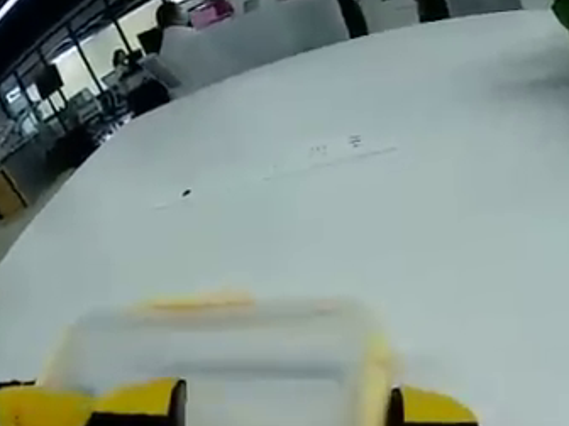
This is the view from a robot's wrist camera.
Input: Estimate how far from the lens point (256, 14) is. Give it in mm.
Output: 856 mm
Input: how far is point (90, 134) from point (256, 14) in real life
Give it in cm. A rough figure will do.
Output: 417 cm
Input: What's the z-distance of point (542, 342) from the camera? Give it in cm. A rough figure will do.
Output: 15 cm
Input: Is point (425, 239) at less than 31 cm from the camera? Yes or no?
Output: yes
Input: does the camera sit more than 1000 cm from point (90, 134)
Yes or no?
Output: no
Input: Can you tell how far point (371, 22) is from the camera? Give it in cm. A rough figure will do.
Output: 208 cm
